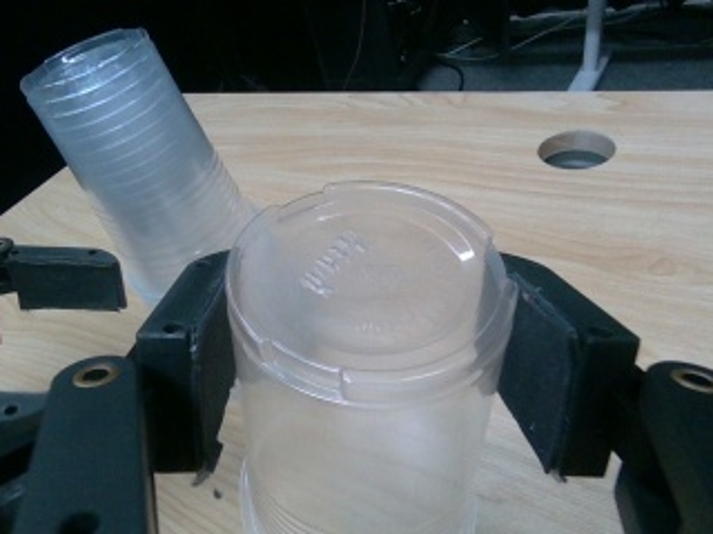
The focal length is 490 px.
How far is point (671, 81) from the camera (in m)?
1.397
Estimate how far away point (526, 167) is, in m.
0.350
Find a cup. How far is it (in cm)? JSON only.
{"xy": [370, 290], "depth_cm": 7.9}
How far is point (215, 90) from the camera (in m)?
1.592
